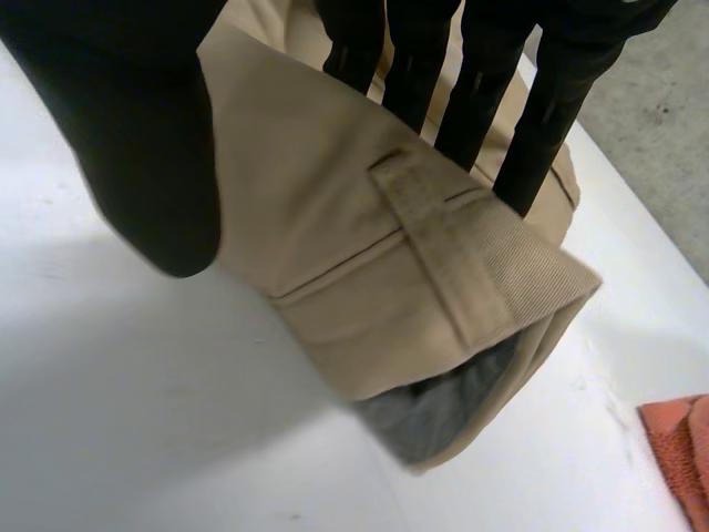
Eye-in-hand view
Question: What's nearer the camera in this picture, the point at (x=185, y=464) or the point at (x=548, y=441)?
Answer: the point at (x=185, y=464)

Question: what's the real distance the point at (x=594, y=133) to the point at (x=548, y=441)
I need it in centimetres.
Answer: 50.0 centimetres

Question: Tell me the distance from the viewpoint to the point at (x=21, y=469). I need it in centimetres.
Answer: 10.5 centimetres

